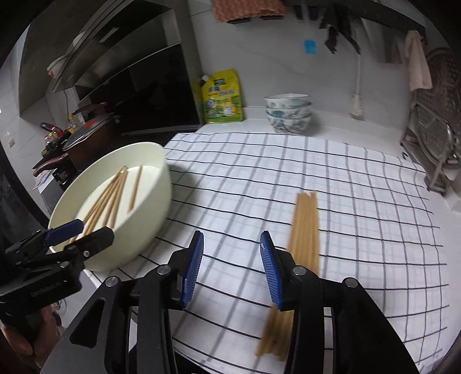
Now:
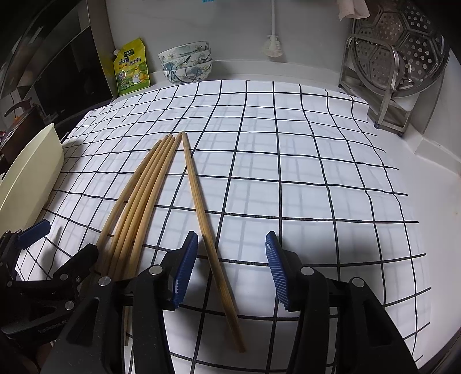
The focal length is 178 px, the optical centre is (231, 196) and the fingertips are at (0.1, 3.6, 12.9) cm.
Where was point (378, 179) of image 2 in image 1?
[428, 236]
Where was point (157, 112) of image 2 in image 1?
[275, 161]
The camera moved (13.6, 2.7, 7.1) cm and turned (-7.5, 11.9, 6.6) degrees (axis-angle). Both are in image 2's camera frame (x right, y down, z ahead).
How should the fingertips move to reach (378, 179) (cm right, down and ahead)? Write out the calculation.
In image 1: (428, 236)
Lens distortion: too large to triangulate
Depth by eye ≈ 14.8 cm
Right of the camera ≈ 16.6 cm
Down from the camera ≈ -1.9 cm
From the fingertips = (right, down, depth) − fingertips = (16.6, -1.9, 14.8) − (0.1, 3.6, 12.9) = (16.5, -5.5, 1.9) cm
Would closing now pinch that exact spot? no
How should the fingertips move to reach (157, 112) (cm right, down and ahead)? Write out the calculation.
In image 1: (275, 161)
Lens distortion: too large to triangulate
Depth by eye ≈ 26.8 cm
Right of the camera ≈ -13.0 cm
Down from the camera ≈ -14.8 cm
From the fingertips = (right, down, depth) − fingertips = (-13.0, -14.8, 26.8) − (0.1, 3.6, 12.9) = (-13.1, -18.4, 13.9) cm
Would closing now pinch that exact spot? no
